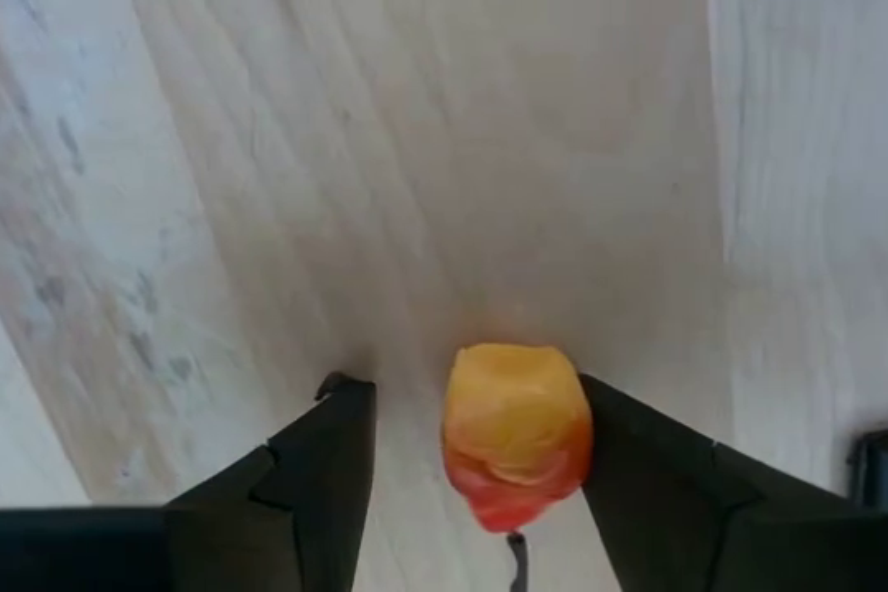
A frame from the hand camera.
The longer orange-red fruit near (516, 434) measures 0.025m across.
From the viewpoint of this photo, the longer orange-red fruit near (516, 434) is 0.085m away.
